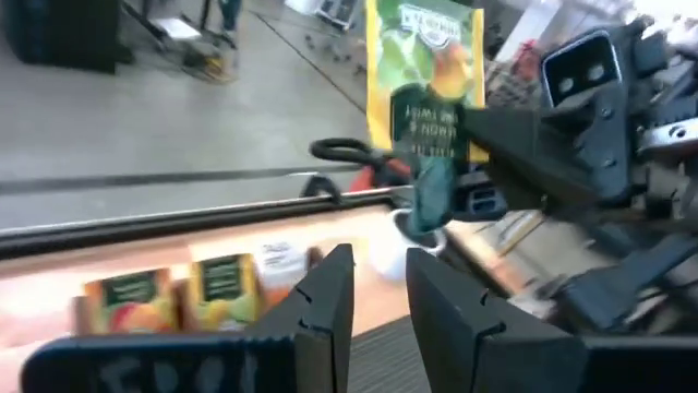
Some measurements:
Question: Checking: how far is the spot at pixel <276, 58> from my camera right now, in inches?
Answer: 149.7 inches

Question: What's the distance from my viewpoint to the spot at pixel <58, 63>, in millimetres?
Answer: 2114 millimetres

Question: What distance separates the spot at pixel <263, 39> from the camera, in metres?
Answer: 3.964 metres

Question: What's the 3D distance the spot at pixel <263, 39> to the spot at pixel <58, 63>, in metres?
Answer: 2.234 metres

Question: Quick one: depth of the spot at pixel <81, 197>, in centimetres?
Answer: 150.8 centimetres

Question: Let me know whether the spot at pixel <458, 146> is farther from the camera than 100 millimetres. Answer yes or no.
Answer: yes

